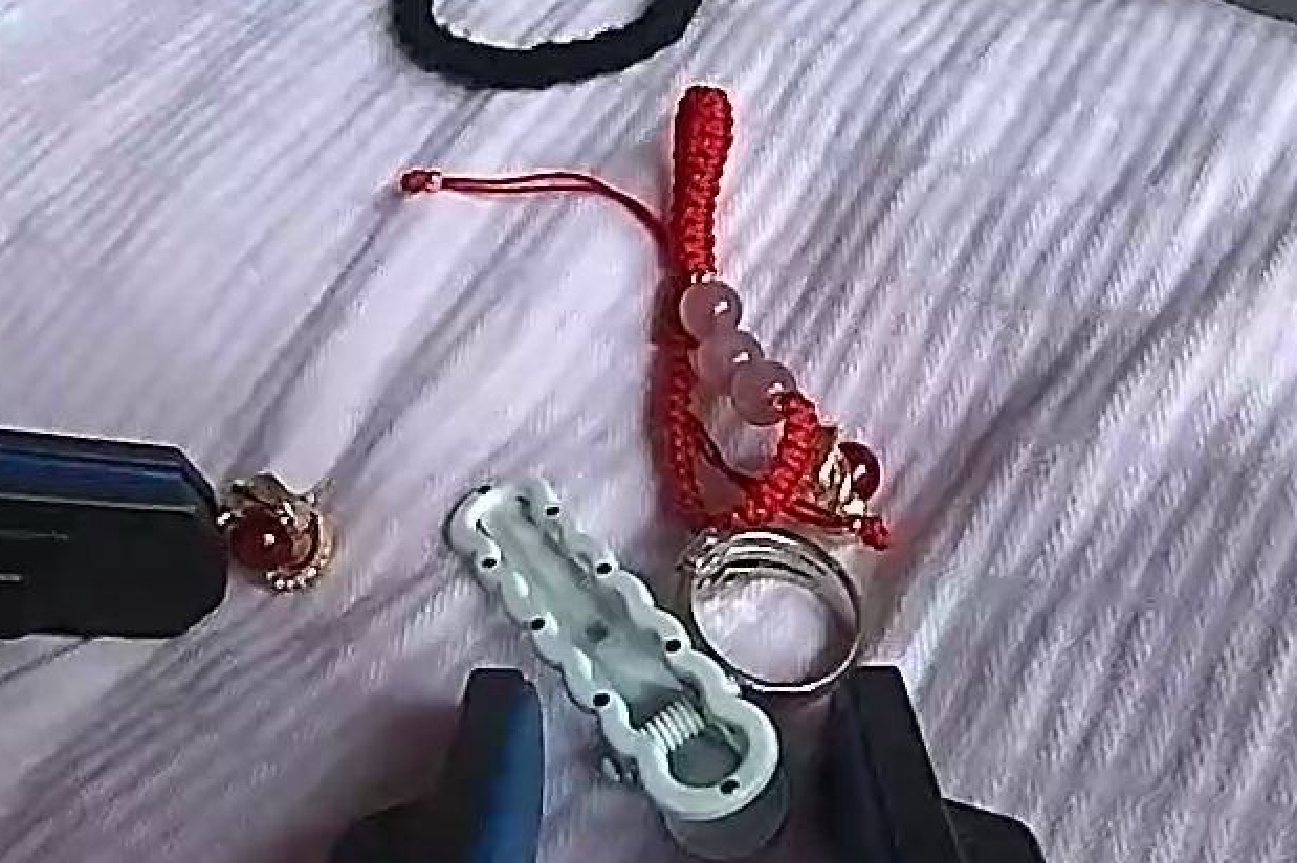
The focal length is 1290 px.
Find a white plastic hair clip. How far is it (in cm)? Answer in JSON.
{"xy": [604, 637], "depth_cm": 12.7}
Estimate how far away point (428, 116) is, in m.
0.188
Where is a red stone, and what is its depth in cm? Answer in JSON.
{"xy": [273, 537], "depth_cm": 13.5}
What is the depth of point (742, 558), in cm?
13.6
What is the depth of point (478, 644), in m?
0.130
